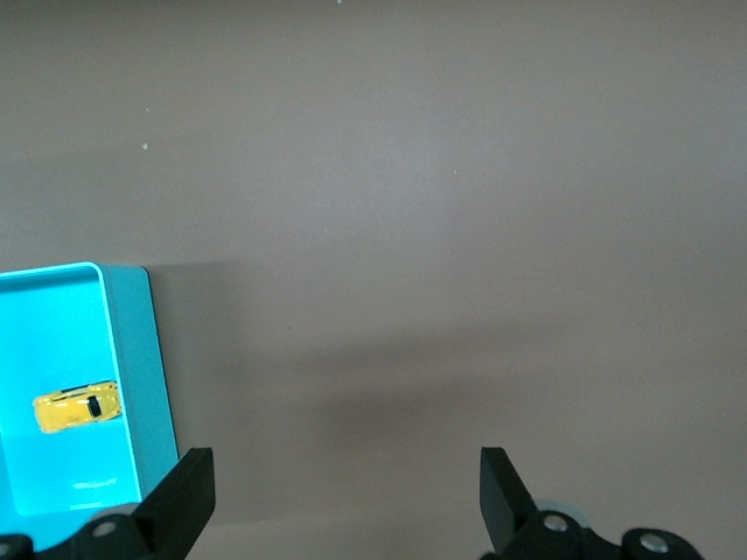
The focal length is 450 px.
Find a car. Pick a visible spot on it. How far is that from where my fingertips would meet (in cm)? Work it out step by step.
Where the fingertips would meet: at (348, 456), depth ≈ 16.4 cm
Car: at (77, 408), depth ≈ 52.9 cm
Ahead = object depth − fingertip depth = 52.9 − 16.4 = 36.5 cm
Right of the fingertips ≈ -34.3 cm
Down from the fingertips ≈ 8.4 cm
Distance = √(ahead² + right² + down²) = √(36.5² + (-34.3)² + 8.4²) = 50.8 cm
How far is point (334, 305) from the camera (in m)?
0.55
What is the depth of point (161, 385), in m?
0.55
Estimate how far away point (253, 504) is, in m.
0.58
